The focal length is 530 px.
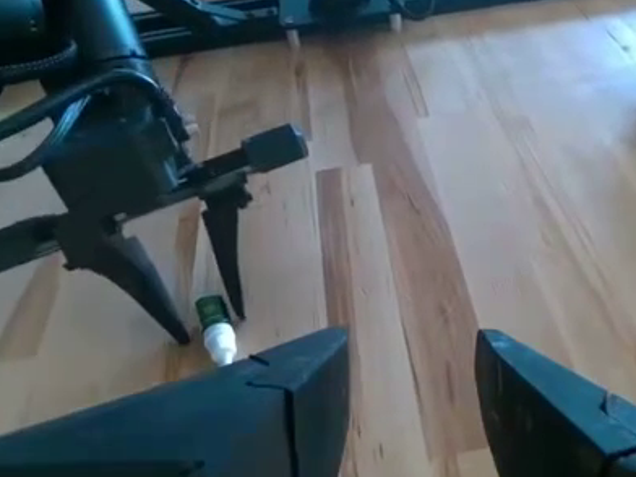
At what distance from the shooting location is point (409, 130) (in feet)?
1.41

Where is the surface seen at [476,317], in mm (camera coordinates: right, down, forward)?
(94, 46, 302)

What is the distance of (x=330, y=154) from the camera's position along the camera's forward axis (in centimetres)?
42.5

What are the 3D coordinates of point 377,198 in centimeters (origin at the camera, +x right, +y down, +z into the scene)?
(4.4, -2.9, 38.3)

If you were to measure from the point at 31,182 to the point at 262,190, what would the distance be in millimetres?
204

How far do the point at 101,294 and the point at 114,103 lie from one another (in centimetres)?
15.2

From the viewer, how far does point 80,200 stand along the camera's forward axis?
0.25 meters

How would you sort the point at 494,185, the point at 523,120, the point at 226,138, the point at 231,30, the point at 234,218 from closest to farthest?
the point at 234,218 < the point at 494,185 < the point at 523,120 < the point at 226,138 < the point at 231,30

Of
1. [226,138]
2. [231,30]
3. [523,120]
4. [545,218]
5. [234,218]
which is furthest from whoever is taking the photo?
[231,30]

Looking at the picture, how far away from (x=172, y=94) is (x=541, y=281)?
1.257ft

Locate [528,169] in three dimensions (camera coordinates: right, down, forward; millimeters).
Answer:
(155, -51, 376)

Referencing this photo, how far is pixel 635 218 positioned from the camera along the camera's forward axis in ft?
1.08

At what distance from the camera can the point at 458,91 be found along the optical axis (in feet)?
1.49

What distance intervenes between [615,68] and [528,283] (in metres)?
0.26

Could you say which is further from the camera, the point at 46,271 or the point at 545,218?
the point at 46,271

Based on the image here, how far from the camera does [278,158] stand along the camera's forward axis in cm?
29.3

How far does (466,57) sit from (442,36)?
0.05 m

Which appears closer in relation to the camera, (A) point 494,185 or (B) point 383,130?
(A) point 494,185

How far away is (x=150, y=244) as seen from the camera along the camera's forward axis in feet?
1.28

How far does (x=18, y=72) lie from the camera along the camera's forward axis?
252mm

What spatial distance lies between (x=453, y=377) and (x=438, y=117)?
0.776 feet

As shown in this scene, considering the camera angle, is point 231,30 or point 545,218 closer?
point 545,218

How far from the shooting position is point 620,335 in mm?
278
